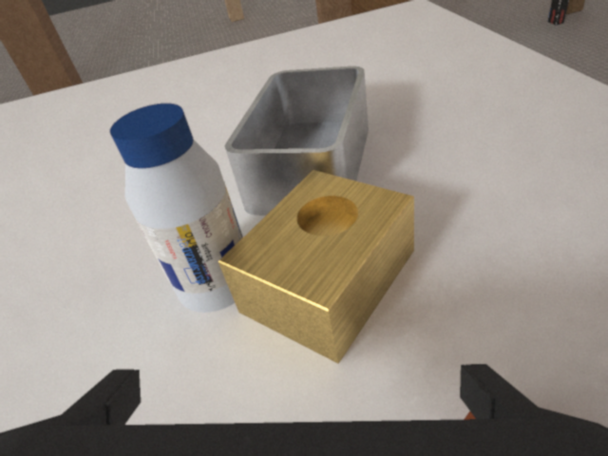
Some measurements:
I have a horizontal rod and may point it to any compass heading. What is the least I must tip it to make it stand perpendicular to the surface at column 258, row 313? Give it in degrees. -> 0 deg
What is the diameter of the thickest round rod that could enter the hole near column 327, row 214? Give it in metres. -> 0.03 meters
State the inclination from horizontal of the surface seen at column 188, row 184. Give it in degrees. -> 66 deg
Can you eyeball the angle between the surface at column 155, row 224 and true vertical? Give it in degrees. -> 0 deg
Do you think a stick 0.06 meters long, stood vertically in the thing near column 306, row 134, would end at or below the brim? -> nope
